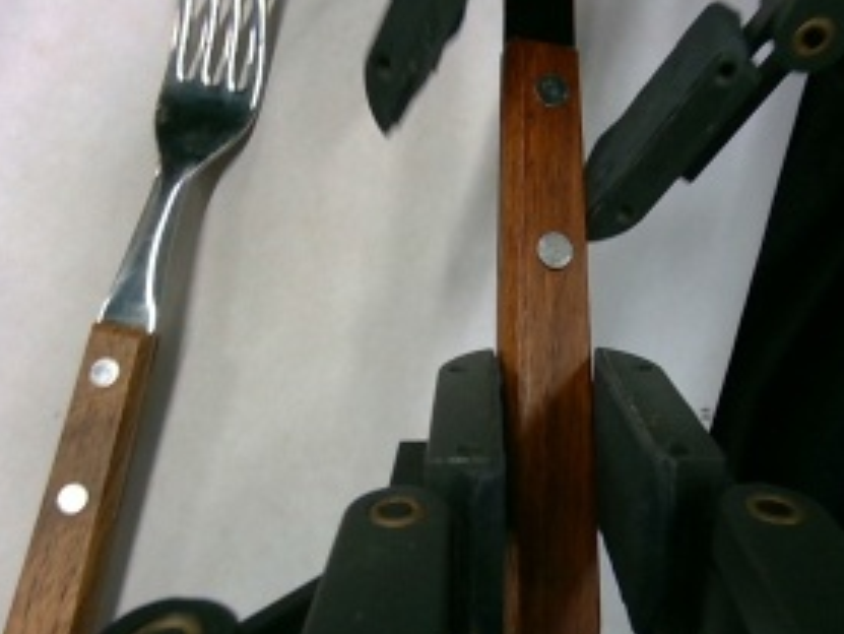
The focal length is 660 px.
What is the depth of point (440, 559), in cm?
6.0
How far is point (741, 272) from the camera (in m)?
0.16
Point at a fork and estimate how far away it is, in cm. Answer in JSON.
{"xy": [214, 77], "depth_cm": 16.3}
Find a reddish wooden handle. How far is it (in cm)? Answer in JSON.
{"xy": [56, 592], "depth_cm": 13.4}
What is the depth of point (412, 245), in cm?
16.1
